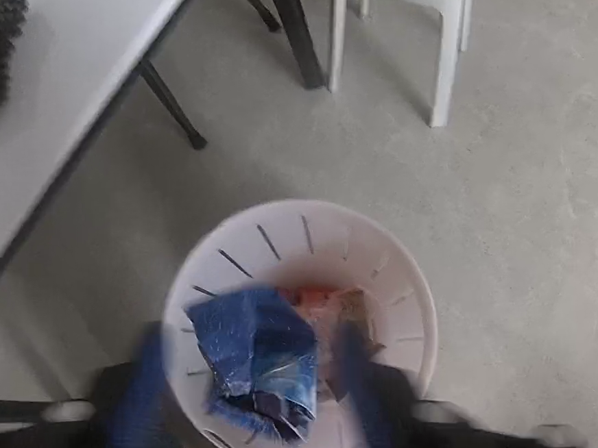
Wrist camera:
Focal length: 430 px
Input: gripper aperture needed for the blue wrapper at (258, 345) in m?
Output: about 0.03 meters
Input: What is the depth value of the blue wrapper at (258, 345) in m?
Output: about 0.10 meters
